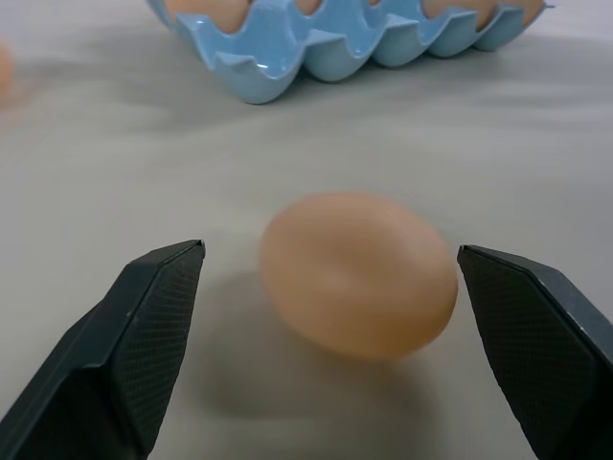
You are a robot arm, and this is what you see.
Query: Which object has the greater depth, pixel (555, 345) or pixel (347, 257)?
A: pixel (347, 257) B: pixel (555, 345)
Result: A
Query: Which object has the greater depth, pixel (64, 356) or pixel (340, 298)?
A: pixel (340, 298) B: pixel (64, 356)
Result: A
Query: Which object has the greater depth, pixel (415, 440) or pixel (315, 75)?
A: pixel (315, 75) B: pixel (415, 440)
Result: A
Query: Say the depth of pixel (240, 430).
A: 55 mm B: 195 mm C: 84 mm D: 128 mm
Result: C
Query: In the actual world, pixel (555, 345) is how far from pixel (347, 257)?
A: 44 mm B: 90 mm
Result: A
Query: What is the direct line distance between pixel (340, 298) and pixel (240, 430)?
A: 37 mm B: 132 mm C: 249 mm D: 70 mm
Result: A
